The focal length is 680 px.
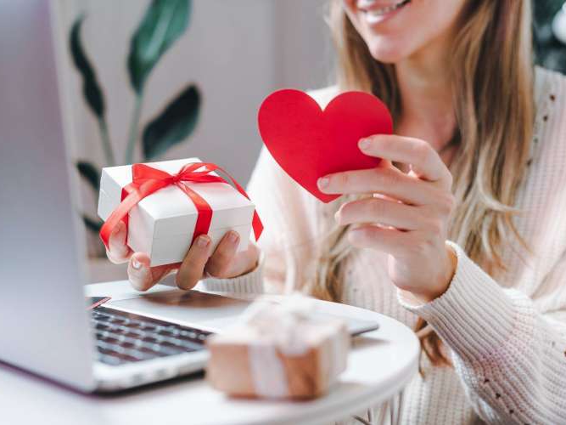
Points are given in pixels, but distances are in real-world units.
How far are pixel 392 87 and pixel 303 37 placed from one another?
128 cm

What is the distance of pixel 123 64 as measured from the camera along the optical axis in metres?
2.42

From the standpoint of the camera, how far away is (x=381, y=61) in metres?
1.26

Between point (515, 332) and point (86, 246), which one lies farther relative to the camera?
point (86, 246)

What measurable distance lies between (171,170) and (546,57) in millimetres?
1258

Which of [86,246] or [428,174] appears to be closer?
[428,174]

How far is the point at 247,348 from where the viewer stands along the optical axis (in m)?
0.47

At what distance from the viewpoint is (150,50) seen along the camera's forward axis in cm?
243

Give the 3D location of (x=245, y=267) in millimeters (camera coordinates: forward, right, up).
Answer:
(1009, -56, -82)

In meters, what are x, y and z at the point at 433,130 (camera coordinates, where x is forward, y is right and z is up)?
(1.29, 0.29, 0.16)

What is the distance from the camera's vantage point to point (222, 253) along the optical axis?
2.84 ft

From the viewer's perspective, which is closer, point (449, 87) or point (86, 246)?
point (449, 87)

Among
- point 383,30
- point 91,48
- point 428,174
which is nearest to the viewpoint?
point 428,174

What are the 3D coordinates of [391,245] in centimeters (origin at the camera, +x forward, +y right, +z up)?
(72, 11, -3)

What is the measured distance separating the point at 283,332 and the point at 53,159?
0.21m

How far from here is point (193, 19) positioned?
2526mm

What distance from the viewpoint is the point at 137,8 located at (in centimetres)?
242

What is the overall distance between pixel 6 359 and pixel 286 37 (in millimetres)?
2189

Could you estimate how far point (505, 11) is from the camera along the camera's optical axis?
1194 mm

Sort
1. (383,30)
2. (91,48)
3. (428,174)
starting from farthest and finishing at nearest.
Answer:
1. (91,48)
2. (383,30)
3. (428,174)

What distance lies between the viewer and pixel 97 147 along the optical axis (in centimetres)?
240

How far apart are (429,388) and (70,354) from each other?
2.37 feet

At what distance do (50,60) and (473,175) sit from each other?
860 mm
